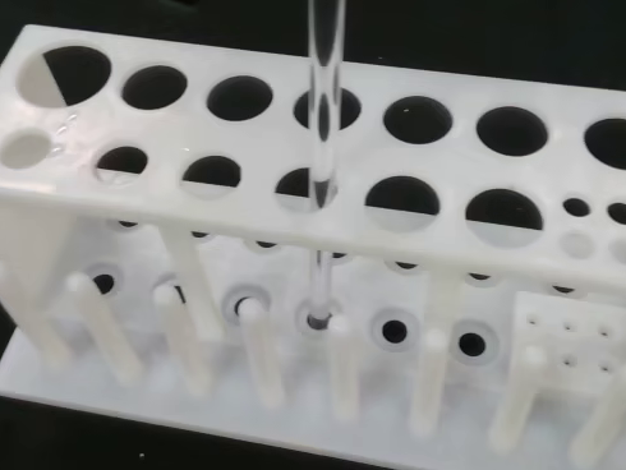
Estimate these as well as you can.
Between the spot at (463, 390) and the spot at (532, 371), the object deeper in the scene is the spot at (463, 390).
In the comparison between the spot at (289, 382) and the spot at (387, 248), the closer to the camera is the spot at (387, 248).
Checking the spot at (436, 296) against the spot at (570, 409), the farther from the camera turns out to be the spot at (570, 409).
The spot at (344, 139) has a depth from the camera of 9.2 in.
A string stretched from the spot at (344, 139) to the spot at (387, 248) would measure 1.6 in.
Taking depth into account, the spot at (463, 390) and the spot at (289, 382) are 2.4 in apart.
The distance from the spot at (436, 296) to the spot at (570, 409) is 3.0 in.
